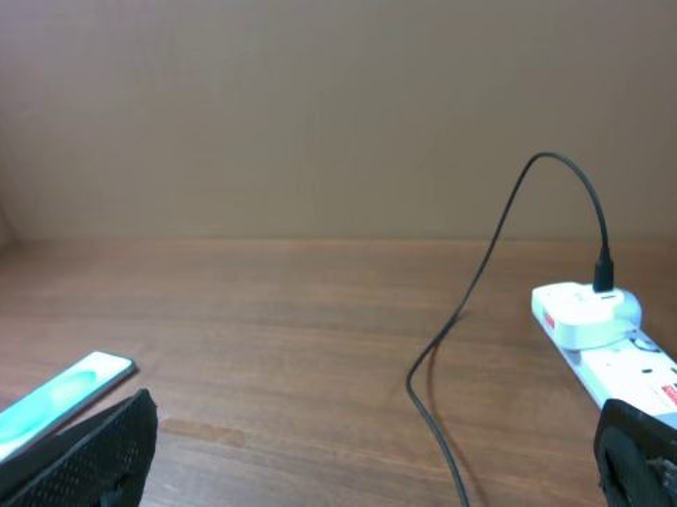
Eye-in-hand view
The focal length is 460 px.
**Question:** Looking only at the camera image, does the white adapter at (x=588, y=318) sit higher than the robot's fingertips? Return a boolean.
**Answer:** True

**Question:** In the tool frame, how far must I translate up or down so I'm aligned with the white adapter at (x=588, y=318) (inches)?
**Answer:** 4.6 down

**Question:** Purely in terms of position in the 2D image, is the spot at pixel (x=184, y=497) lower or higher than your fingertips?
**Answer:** Lower

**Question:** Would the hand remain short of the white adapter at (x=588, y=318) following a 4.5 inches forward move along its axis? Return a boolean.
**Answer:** True

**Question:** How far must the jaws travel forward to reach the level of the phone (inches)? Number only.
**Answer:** 9.7

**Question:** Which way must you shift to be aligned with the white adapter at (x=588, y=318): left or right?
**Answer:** right

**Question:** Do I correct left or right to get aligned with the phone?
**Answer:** left

